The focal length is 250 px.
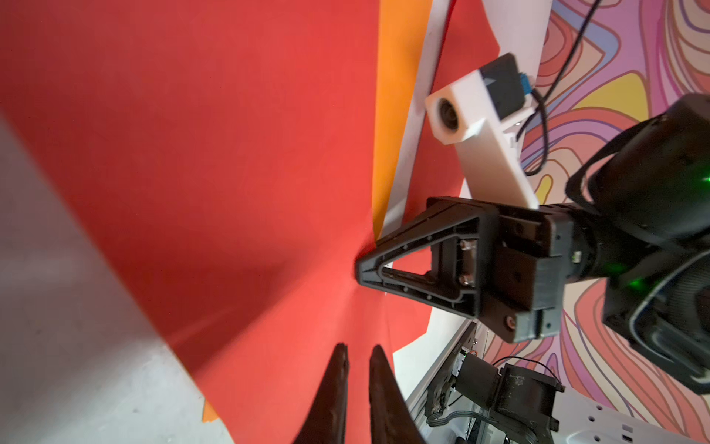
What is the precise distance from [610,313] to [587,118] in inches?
19.51

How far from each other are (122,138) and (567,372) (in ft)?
2.77

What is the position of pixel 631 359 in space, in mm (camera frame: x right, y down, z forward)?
(565, 271, 505)

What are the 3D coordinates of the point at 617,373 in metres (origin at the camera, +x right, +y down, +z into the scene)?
(0.555, 0.309, 0.524)

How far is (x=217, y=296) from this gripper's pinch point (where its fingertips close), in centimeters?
5.9

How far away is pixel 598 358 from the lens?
1.770 feet

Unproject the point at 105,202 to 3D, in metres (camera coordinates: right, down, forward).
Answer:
(-0.069, -0.004, 0.068)

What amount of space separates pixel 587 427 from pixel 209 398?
417mm

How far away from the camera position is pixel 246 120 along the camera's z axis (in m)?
0.08

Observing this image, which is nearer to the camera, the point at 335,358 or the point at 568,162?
the point at 335,358

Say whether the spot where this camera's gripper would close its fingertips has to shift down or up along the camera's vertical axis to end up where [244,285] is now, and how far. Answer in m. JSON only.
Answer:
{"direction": "up", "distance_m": 0.024}

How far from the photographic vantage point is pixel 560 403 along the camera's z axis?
32.1 centimetres

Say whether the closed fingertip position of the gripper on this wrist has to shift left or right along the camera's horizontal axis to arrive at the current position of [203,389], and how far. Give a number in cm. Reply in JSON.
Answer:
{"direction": "left", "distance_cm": 6.4}

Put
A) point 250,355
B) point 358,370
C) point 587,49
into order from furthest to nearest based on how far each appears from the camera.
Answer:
point 587,49
point 358,370
point 250,355

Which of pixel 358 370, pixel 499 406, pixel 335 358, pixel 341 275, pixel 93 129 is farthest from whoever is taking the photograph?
pixel 499 406

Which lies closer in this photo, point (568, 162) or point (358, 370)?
point (358, 370)

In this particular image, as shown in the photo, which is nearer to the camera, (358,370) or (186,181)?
(186,181)

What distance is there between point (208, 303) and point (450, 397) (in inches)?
17.98

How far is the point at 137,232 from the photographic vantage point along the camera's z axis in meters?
0.07

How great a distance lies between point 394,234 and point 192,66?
4.88 inches

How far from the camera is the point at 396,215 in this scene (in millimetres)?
187

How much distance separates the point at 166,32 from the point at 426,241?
0.14 metres

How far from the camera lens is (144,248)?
0.255ft

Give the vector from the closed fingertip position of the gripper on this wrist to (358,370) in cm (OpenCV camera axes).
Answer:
(0.2, 5.7, 9.1)

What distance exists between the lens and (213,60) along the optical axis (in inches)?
2.88

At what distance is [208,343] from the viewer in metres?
0.10

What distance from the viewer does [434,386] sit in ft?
1.17
